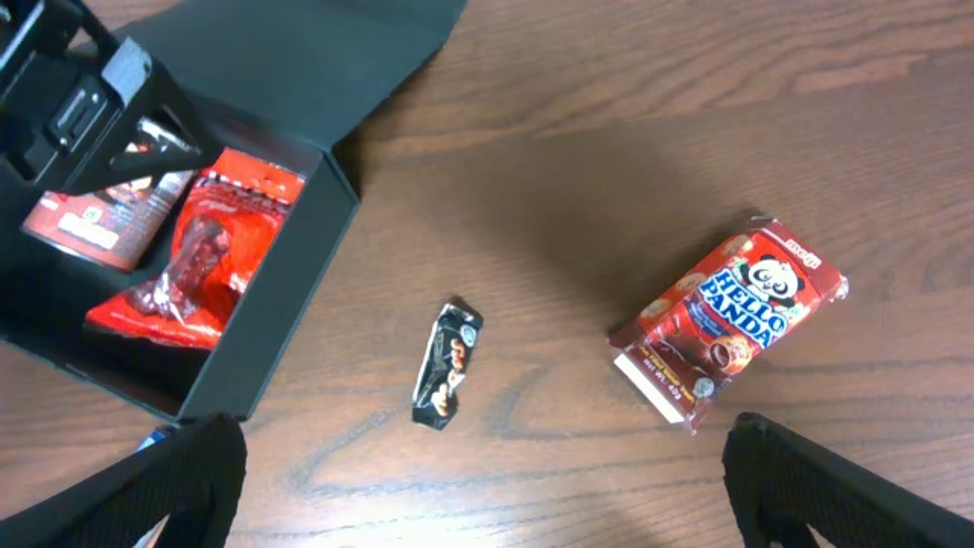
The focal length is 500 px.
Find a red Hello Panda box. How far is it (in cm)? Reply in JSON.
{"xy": [731, 320], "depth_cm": 31.0}
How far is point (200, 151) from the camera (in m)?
0.245
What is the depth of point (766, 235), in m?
0.329
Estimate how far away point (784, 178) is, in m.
0.386
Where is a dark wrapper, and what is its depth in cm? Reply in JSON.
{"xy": [449, 363], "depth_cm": 32.7}
